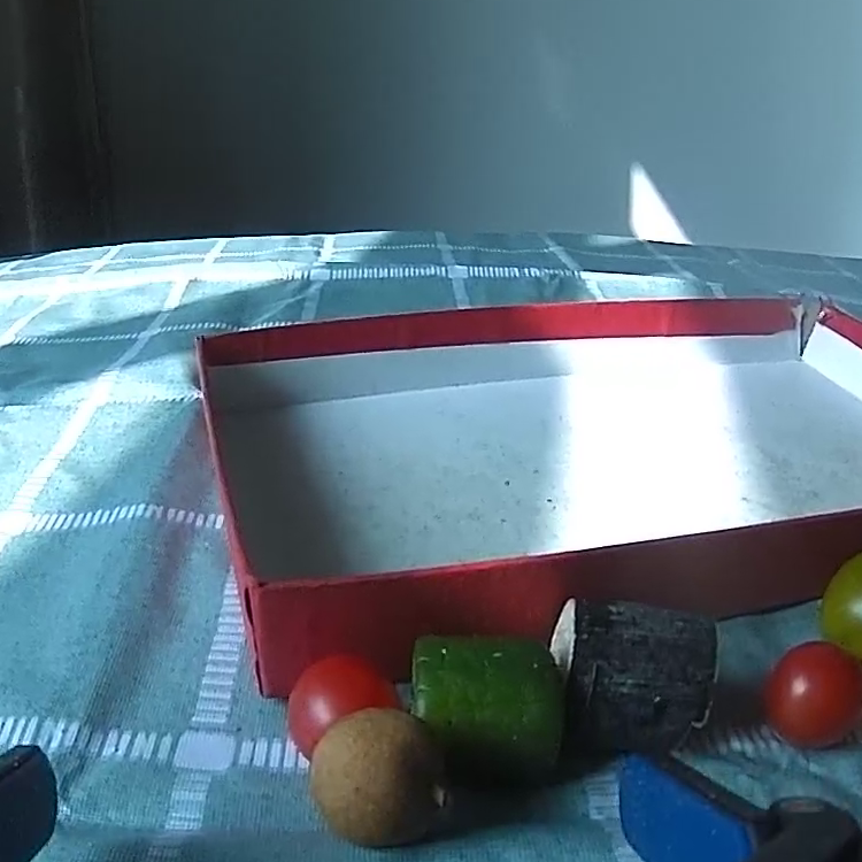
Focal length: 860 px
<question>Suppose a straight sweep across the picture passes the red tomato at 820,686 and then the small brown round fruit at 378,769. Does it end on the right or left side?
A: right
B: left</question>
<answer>B</answer>
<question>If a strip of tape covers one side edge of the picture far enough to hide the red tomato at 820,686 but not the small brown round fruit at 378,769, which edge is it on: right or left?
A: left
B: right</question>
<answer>B</answer>
